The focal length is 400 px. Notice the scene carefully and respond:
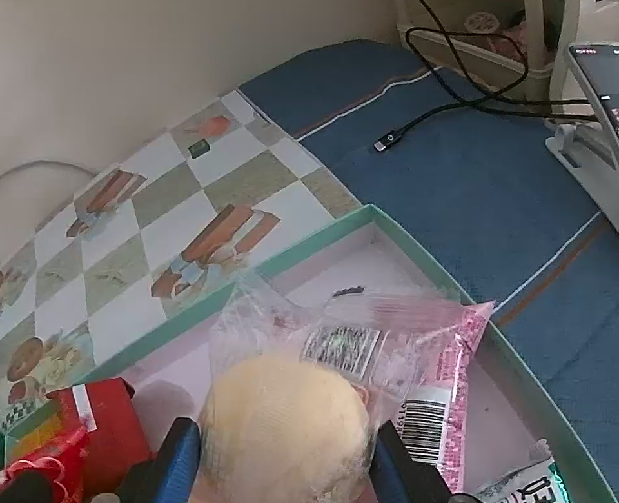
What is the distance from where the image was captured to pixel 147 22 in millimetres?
359

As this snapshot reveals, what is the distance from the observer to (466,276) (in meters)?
0.218

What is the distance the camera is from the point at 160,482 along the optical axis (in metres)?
0.075

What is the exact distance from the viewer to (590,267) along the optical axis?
198 mm

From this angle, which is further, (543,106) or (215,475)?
(543,106)

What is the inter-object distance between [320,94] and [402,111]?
0.306ft

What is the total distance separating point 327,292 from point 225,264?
0.263 feet

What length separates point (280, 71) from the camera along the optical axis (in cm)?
44.9

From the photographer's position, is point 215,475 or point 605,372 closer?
point 215,475

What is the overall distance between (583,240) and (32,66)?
20.12 inches

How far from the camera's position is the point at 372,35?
49.1 cm

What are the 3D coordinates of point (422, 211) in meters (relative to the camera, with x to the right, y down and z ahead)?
(0.075, -0.028, 0.256)

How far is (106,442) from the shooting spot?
16.6cm

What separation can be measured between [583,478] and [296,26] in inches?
20.17

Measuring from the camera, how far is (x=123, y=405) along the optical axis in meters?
0.185

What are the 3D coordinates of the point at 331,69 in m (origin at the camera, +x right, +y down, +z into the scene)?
(0.027, -0.209, 0.419)

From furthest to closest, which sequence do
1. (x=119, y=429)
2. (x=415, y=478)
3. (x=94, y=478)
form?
(x=119, y=429), (x=94, y=478), (x=415, y=478)

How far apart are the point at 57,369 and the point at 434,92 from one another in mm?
407

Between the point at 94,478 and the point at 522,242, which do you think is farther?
the point at 522,242

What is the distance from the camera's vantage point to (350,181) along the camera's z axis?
0.290m

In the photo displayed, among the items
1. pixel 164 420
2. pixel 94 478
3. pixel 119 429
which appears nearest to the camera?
pixel 94 478

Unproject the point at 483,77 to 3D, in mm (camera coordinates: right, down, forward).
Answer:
(182, -189, 361)

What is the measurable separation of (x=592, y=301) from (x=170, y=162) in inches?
14.87
